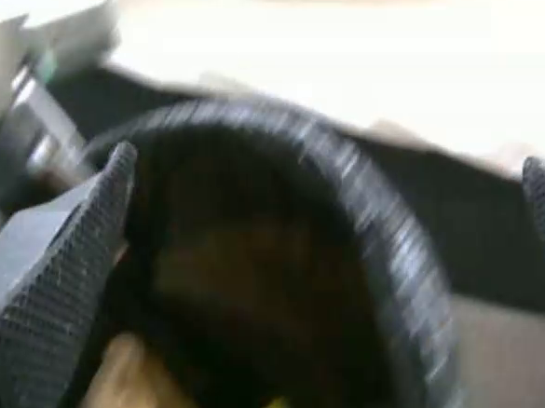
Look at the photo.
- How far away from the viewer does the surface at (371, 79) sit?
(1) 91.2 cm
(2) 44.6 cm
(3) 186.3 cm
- 2
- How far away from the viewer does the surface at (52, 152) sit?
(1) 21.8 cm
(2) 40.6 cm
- 1
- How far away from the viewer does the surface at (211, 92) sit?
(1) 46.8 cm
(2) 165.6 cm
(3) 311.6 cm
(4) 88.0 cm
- 1
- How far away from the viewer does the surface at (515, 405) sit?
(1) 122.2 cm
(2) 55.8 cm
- 2
